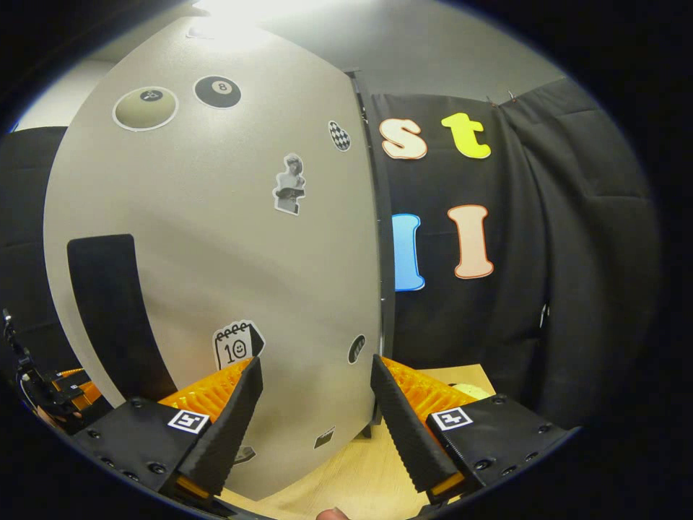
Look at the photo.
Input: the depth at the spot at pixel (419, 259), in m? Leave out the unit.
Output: 0.846
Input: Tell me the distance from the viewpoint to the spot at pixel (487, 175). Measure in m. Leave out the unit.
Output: 0.813
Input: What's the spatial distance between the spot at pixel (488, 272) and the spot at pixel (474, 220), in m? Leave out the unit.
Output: 0.237
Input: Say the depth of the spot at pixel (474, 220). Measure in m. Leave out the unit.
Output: 0.819
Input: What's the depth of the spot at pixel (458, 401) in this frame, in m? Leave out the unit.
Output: 0.081
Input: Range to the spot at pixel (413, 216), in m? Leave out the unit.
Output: 0.858
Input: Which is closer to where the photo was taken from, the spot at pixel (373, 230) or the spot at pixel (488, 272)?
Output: spot at pixel (373, 230)
